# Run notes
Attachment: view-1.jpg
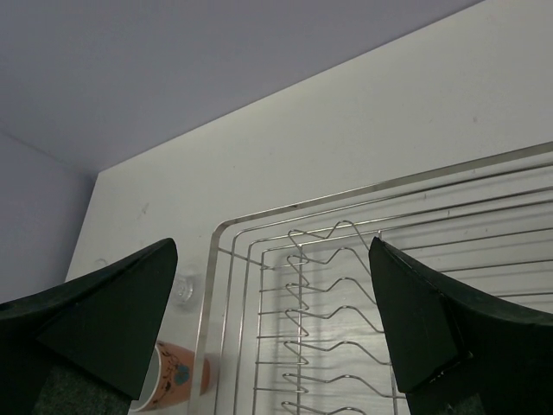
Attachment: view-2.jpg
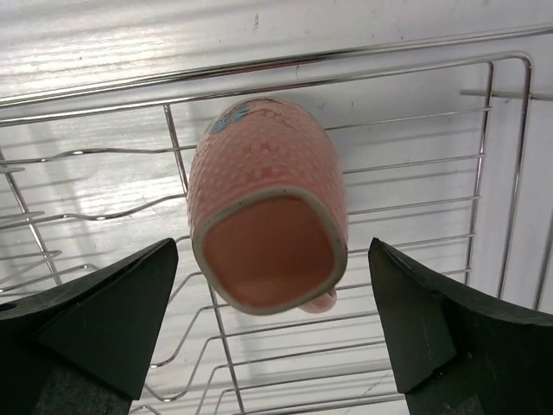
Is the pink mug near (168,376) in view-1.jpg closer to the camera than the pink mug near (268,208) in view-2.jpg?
No

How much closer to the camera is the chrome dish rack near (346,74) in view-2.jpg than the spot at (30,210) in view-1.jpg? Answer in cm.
59.2

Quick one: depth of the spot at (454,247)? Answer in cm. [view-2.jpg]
27.8

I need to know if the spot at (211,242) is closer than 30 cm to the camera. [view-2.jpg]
Yes

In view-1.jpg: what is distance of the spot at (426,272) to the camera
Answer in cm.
10.4

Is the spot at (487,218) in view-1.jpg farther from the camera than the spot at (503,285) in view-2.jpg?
Yes

